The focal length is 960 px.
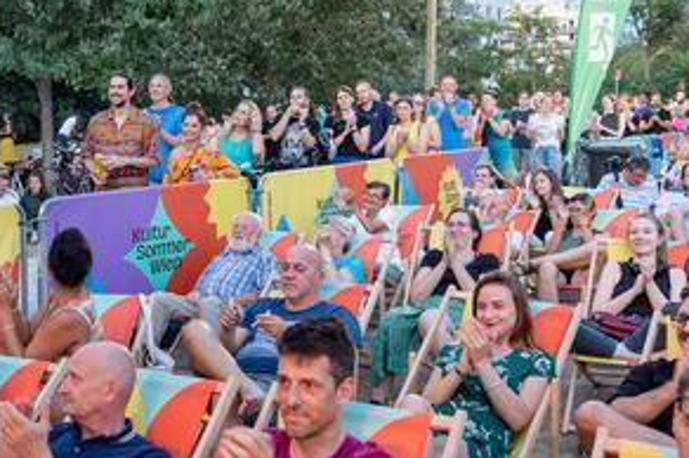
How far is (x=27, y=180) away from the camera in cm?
1276

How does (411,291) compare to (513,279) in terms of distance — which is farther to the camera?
(411,291)

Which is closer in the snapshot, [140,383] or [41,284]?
[140,383]

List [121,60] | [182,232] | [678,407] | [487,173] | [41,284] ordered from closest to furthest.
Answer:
[678,407], [41,284], [182,232], [487,173], [121,60]

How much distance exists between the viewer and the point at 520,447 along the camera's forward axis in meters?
3.92

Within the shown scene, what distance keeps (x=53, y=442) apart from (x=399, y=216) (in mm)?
5734

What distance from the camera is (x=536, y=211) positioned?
791 centimetres

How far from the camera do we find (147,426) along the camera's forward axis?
3458mm

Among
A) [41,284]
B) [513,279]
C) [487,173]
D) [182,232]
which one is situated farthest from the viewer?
[487,173]

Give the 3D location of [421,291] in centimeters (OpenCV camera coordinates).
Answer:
(47, 39, 629)

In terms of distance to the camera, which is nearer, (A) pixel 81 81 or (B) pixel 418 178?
(B) pixel 418 178

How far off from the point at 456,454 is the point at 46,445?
4.18 ft

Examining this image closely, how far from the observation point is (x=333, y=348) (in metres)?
2.81

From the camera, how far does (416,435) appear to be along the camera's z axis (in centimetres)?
314

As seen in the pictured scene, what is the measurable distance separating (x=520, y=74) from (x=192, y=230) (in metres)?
53.1

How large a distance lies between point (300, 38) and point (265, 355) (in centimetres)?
1595

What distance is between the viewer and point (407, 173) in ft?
34.3

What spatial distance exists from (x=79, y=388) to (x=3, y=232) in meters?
2.97

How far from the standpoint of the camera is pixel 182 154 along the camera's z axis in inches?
323

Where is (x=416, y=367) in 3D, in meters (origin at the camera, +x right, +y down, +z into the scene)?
(0.31, 0.62, 4.45)

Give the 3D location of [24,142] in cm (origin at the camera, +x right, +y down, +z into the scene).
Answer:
(-1050, -283, 3048)

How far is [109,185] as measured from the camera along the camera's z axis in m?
8.02

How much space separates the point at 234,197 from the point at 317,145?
4321mm
